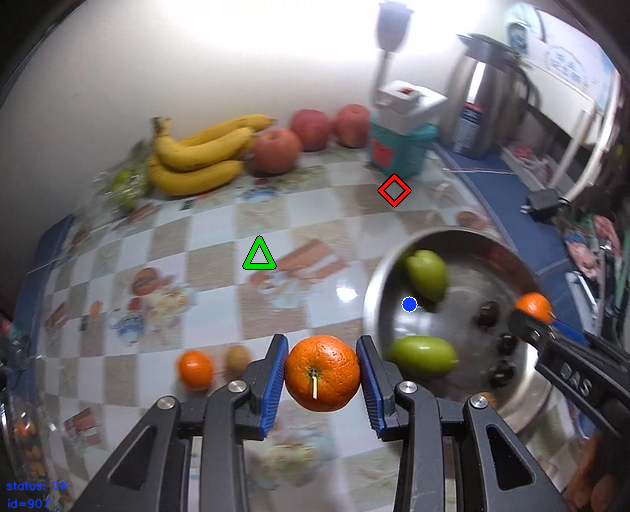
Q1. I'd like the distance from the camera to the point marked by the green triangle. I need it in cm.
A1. 26.6

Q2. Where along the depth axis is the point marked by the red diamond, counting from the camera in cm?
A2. 31.6

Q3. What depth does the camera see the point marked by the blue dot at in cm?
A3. 23.2

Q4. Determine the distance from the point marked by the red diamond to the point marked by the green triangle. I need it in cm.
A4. 20.4

